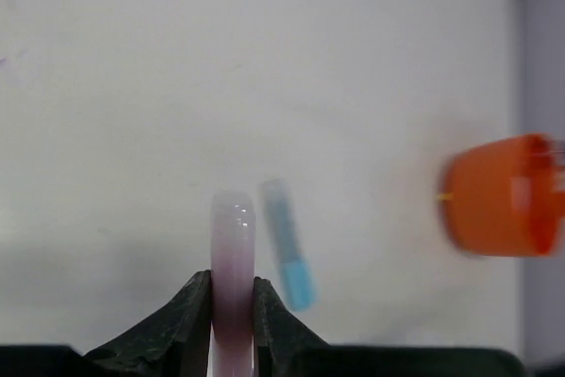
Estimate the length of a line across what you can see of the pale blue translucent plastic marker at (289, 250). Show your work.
Real span: about 11.5 cm
Edge pixels: (273, 180), (304, 310)
Span in pixels = sqrt((304 - 273)^2 + (310 - 180)^2) = 134 px
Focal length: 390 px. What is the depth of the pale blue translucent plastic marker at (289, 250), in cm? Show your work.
Distance from the camera = focal length * real span / span in pixels = 390 * 11.5 / 134 = 33.5 cm
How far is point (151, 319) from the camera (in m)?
0.096
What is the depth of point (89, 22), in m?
0.246
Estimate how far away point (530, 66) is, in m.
0.600
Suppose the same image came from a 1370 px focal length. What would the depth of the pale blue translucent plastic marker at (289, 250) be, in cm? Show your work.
Distance from the camera = focal length * real span / span in pixels = 1370 * 11.5 / 134 = 117.6 cm
